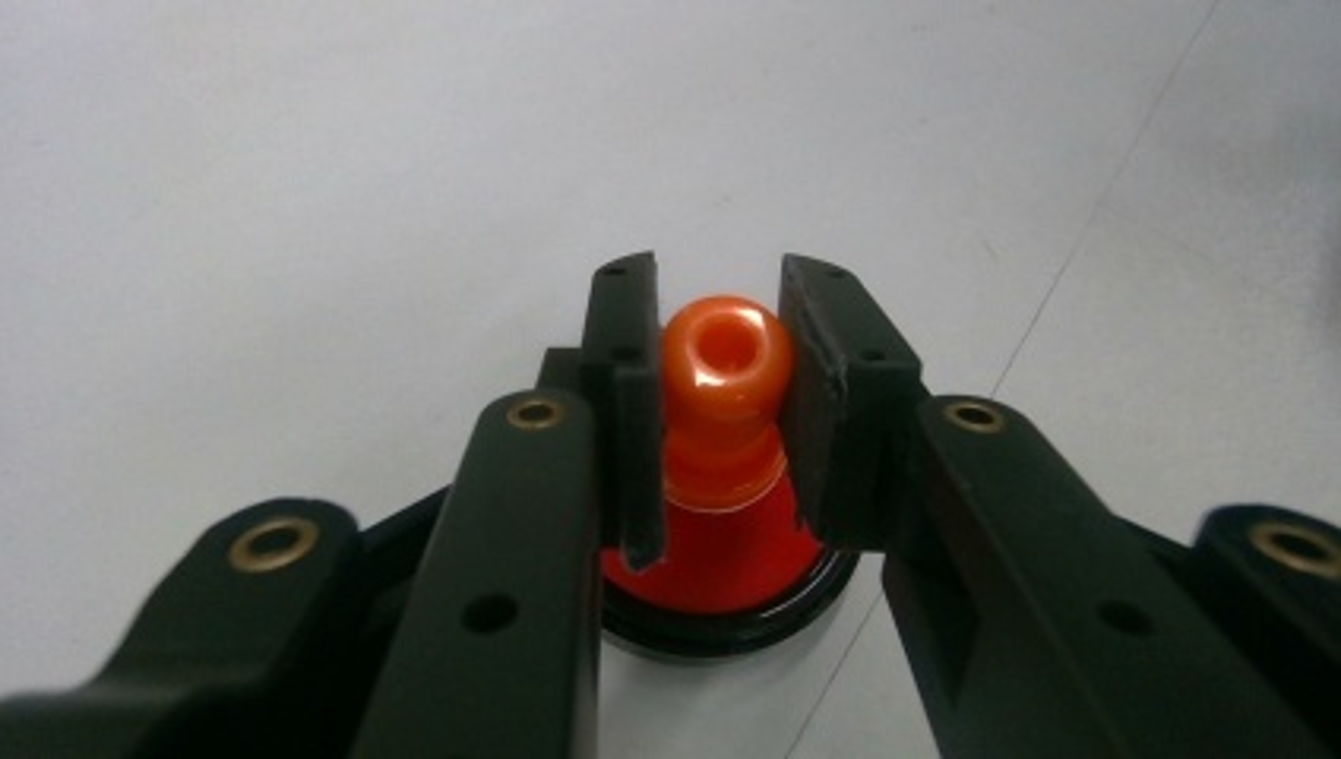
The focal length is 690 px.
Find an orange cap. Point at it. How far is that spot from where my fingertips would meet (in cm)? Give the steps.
Where the fingertips would meet: at (700, 349), depth ~ 10.8 cm
Orange cap: at (722, 339), depth ~ 10.2 cm
Forward = object depth - fingertip depth = 10.2 - 10.8 = -0.6 cm
Right of the fingertips ~ 0.3 cm
Down from the fingertips ~ -0.1 cm
Straight-line distance = sqrt(forward**2 + right**2 + down**2) = sqrt((-0.6)**2 + 0.3**2 + (-0.1)**2) = 0.7 cm
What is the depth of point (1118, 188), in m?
0.215
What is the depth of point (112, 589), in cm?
12.0
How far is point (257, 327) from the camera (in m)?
0.152
